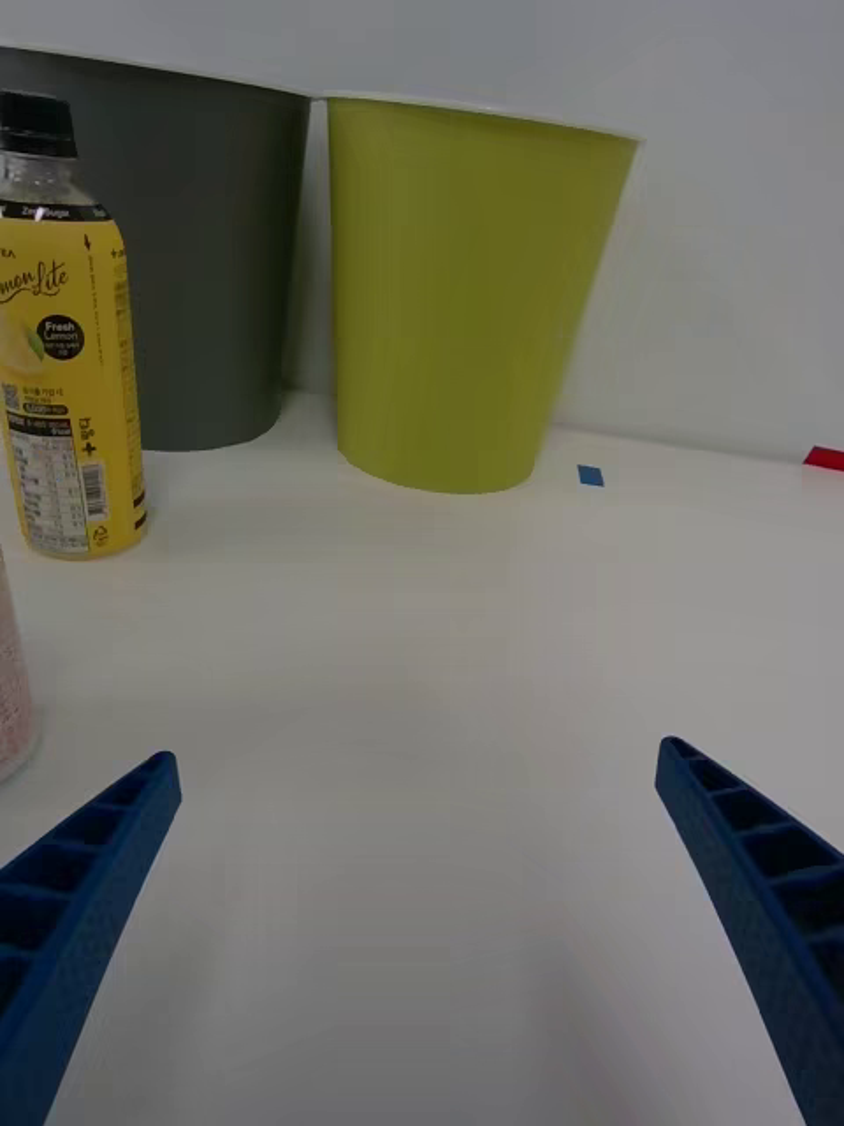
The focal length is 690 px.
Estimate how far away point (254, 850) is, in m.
0.233
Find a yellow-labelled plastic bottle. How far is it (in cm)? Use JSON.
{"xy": [65, 336], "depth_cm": 30.2}
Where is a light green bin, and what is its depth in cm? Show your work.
Position in the image: (465, 291)
Edges: (427, 490), (483, 114)
Size in pixels = √((483 - 427)² + (490 - 114)²) = 380 px
True size ≈ 22.6 cm
Depth = focal length · true size / size in pixels = 690 · 22.6 / 380 = 41.0 cm
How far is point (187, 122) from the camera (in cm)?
37.5
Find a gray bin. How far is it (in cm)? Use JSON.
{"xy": [196, 266], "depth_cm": 42.4}
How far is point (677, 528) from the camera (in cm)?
48.8
